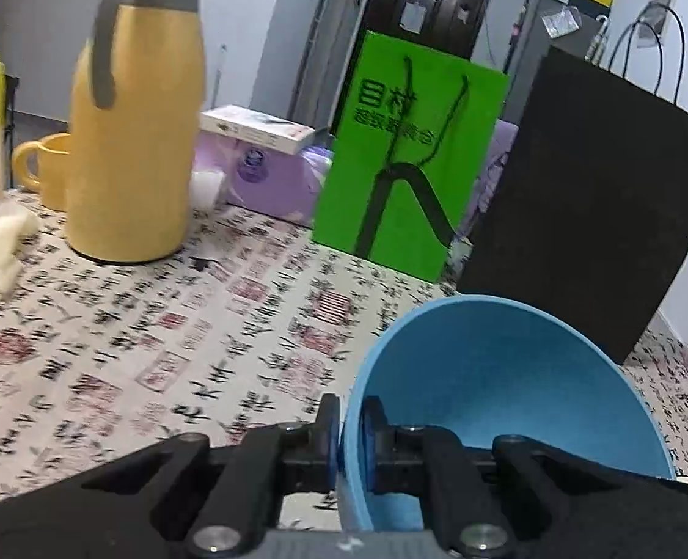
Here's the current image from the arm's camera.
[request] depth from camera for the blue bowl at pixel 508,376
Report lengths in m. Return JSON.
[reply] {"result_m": 0.201}
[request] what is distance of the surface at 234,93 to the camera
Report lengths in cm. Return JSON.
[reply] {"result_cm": 272.1}
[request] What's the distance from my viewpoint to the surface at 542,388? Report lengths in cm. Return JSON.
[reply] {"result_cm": 20.0}
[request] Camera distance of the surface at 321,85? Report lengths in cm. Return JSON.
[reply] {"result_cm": 414.8}
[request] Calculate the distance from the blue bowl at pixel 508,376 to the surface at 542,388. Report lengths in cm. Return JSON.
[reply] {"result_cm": 2.0}
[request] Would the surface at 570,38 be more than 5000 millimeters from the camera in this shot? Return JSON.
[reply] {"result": false}
